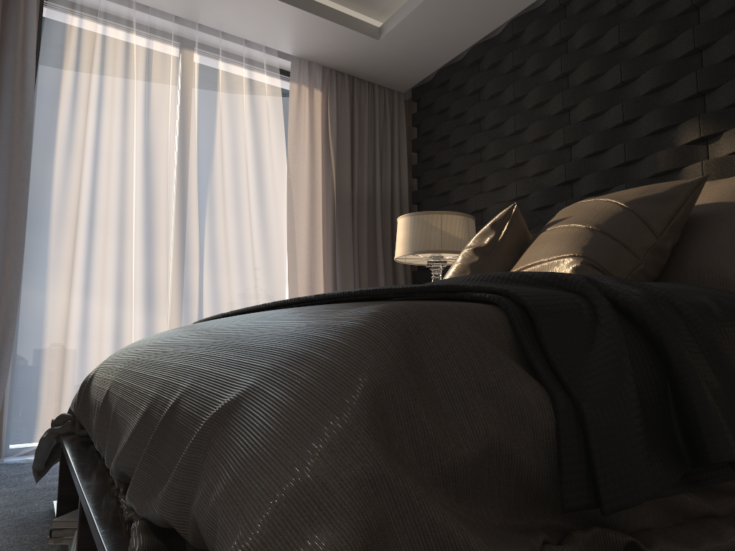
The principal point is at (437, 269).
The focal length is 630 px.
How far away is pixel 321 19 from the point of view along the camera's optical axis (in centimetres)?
380

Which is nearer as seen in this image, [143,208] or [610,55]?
[610,55]

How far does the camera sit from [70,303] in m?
3.28

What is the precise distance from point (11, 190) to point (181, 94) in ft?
3.64

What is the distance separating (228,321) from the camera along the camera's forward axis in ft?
3.49

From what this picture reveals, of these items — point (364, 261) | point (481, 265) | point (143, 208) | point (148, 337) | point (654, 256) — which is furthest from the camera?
point (364, 261)

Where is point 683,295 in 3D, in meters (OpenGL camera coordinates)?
(0.39, -0.04, -0.99)

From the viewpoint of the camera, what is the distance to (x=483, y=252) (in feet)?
7.00

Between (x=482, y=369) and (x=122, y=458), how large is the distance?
0.65m

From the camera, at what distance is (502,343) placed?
70 cm

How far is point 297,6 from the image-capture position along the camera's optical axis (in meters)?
3.67

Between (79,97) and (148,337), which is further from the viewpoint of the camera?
(79,97)

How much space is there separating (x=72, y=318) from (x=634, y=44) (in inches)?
124

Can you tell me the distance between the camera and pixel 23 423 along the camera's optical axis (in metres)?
3.07

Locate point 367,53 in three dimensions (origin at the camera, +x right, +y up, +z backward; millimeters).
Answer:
(-467, 1449, -4239)

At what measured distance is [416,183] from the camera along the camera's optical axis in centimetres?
482

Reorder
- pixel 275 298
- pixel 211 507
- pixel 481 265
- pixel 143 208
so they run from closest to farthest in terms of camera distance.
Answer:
pixel 211 507 → pixel 481 265 → pixel 143 208 → pixel 275 298

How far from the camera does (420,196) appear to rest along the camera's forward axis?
4613mm

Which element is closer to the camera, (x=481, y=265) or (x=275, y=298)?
(x=481, y=265)

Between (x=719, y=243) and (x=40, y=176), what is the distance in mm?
3189

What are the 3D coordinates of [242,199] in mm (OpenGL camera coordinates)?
(-1211, 436, -3928)

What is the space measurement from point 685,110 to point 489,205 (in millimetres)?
1409

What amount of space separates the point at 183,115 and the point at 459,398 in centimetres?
364
